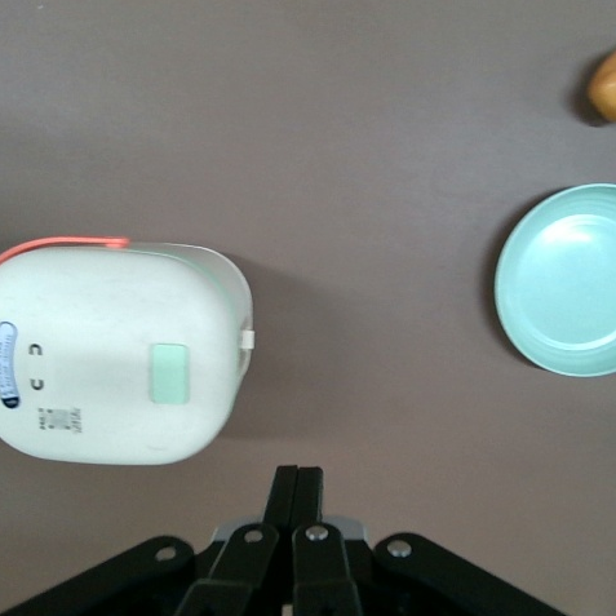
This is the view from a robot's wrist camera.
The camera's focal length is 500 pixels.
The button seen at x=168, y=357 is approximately 2.5 cm in width.
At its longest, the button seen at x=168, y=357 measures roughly 4.3 cm.
